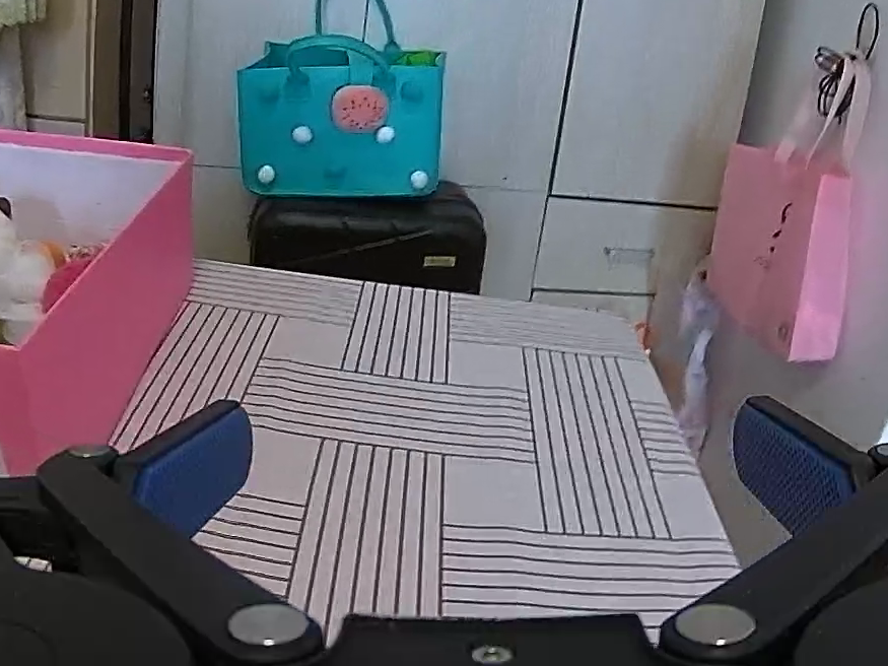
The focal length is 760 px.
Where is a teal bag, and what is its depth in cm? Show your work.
Location: (339, 116)
Endpoints: (236, 76), (442, 76)
Size in pixels = 442 − 236 = 206 px
Physical size ≈ 29.4 cm
Distance from the camera = focal length × physical size / size in pixels = 760 × 29.4 / 206 = 108.5 cm
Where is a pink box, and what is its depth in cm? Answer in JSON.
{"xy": [57, 391], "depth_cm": 29.8}
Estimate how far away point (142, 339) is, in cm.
42.4
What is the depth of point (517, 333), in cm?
57.3
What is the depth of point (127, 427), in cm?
38.8
